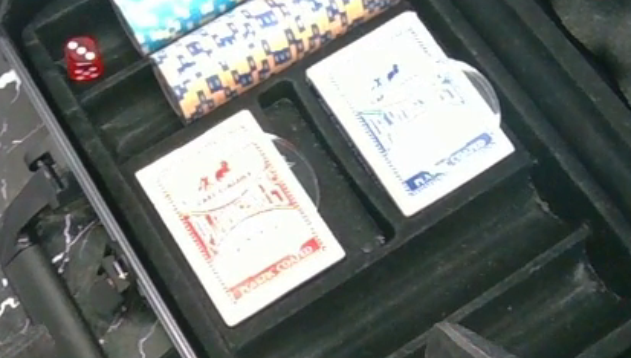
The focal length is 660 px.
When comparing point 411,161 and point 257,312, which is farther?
point 411,161

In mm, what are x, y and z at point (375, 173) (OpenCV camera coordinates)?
(29, -2, 336)

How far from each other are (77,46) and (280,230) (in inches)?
5.84

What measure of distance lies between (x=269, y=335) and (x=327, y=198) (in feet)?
0.26

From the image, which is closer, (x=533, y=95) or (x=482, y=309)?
(x=482, y=309)

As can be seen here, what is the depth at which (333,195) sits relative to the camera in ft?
1.14

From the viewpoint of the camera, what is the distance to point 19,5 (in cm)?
33.6

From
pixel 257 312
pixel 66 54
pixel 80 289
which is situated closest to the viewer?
pixel 257 312

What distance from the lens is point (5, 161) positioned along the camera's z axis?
0.35 m

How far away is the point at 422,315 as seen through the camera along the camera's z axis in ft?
1.06

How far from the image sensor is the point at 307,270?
0.31 meters

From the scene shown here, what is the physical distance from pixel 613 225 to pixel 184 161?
0.672ft

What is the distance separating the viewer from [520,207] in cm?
35.1

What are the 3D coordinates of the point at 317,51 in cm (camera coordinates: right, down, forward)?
(0.0, -6.6, 35.8)

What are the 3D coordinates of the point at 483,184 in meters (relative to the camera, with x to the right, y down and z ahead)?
(0.082, 0.003, 0.337)

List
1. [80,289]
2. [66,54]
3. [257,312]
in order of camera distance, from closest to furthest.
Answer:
[257,312] < [80,289] < [66,54]

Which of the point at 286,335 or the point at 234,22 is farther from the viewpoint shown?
the point at 234,22

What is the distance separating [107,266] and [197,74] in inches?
4.11

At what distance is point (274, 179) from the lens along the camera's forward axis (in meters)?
0.32

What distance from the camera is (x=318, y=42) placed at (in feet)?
1.16

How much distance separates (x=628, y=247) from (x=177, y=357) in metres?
0.21

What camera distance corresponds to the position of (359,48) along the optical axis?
355 millimetres

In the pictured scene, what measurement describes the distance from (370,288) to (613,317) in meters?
0.12
